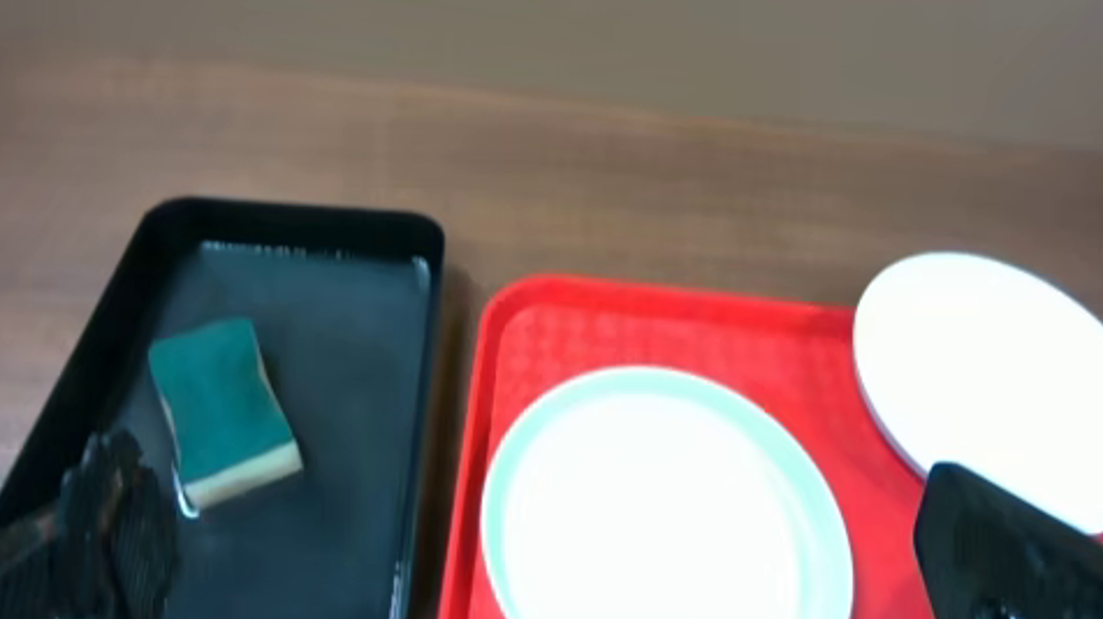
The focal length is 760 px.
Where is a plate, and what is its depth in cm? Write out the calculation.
Position in the image: (668, 548)
Edges: (483, 510), (837, 510)
Size in pixels = 837 − 483 = 354 px
Physical size ≈ 18.4 cm
Depth = focal length × physical size / size in pixels = 760 × 18.4 / 354 = 39.5 cm
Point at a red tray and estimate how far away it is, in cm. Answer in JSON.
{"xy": [566, 325], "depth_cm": 47.7}
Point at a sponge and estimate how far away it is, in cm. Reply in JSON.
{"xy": [230, 430], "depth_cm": 37.1}
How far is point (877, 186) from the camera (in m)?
0.616
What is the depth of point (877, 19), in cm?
60.5
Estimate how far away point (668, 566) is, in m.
0.375
